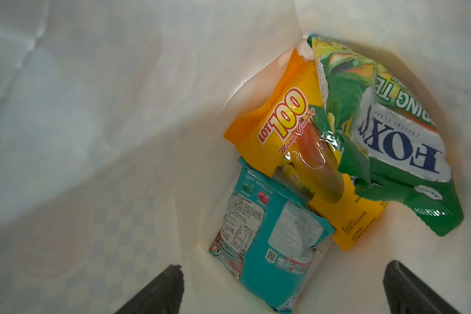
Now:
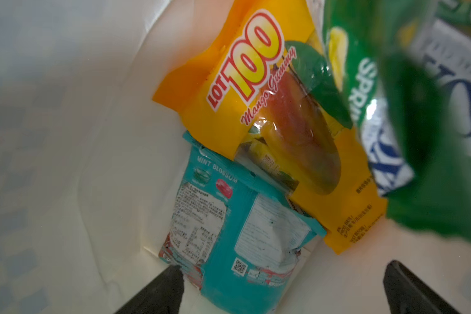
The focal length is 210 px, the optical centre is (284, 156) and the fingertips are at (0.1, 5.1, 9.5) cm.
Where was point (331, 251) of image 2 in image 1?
[339, 249]
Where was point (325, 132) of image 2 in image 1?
[333, 159]
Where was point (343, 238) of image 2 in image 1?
[346, 235]
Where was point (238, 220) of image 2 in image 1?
[272, 220]
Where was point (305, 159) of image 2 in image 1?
[319, 177]
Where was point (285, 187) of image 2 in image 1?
[306, 196]
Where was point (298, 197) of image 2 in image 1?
[315, 203]
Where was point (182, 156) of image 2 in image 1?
[234, 175]
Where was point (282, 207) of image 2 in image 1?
[304, 210]
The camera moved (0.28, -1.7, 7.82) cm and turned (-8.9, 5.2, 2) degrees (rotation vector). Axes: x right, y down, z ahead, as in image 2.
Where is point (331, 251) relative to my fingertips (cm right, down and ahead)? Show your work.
Same point in image 1: (339, 249)
Lens distortion: small
With the camera's turn undone = (339, 249) rotated by (8.9, -5.2, -2) degrees = (319, 209)
Parallax in y = 209 - 251 = -42 px
Pixels from centre = 209 - 156 = 53 px
Depth = (focal length × move down - pixels from centre × move ahead) / parallax = (210 × (-1.7) - 53 × 7.82) / (-42) = (-357 - 414.46) / (-42) = -771.46 / (-42) = 18.4 cm
Right of the camera ≈ 4.2 cm
Down from the camera ≈ 7.8 cm
Offset = (right, down, depth) - fingertips = (4.2, 7.8, 18.4) - (0.1, 5.1, 9.5) = (4.1, 2.7, 8.9) cm
If I closed now, would that point be between the fingertips? no
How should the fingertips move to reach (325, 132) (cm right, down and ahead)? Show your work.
Same point in image 1: (333, 159)
Lens distortion: small
With the camera's turn undone = (333, 159) rotated by (8.9, -5.2, -2) degrees = (313, 125)
Parallax in x = 313 - 325 = -12 px
Pixels from centre = 313 - 284 = 29 px
Depth = (focal length × move right - pixels from centre × move ahead) / parallax = (210 × 0.28 - 29 × 7.82) / (-12) = (58.8 - 226.78) / (-12) = -167.98 / (-12) = 14.0 cm
Right of the camera = (x - centre x) × depth / focal length = (325 - 284) × 14.0 / 210 = 2.7 cm
Down from the camera = (y - centre y) × depth / focal length = (132 - 156) × 14.0 / 210 = -1.6 cm
Offset = (right, down, depth) - fingertips = (2.7, -1.6, 14.0) - (0.1, 5.1, 9.5) = (2.6, -6.7, 4.5) cm
If I closed now, would that point be between the fingertips? no
